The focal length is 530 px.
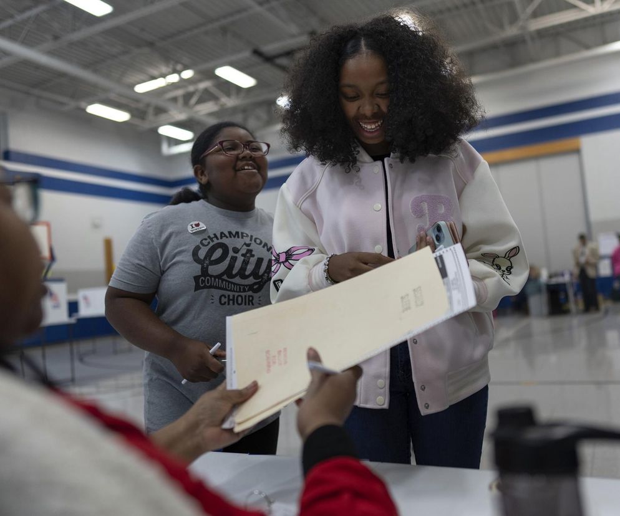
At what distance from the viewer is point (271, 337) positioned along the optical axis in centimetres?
92

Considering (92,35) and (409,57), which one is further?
(92,35)

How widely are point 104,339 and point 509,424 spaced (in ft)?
37.6

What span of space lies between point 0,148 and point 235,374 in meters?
9.46

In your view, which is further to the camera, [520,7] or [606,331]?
[520,7]

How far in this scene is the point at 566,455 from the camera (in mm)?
438

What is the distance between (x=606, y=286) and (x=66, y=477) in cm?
1198

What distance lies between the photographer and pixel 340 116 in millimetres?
1283

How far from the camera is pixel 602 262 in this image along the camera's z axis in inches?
403

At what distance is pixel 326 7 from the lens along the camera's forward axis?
8.40m

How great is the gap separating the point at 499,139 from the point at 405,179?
10.8m

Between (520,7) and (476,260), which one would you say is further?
(520,7)

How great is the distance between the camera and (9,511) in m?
0.30

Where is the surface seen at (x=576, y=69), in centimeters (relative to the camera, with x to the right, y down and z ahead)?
(531, -376, 1048)

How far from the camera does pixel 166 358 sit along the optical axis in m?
1.54

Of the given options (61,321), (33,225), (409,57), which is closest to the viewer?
(33,225)

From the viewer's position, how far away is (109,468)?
0.33 meters

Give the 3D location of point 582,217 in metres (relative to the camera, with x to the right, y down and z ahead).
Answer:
(5.49, -0.82, 10.59)

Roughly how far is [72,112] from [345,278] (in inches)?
477

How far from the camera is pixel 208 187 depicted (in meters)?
1.85

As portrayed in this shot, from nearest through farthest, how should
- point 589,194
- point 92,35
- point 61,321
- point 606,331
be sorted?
point 61,321 < point 606,331 < point 92,35 < point 589,194

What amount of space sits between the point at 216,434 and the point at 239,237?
0.87 metres

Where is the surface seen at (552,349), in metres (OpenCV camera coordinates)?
(2.65, 1.00, 5.75)
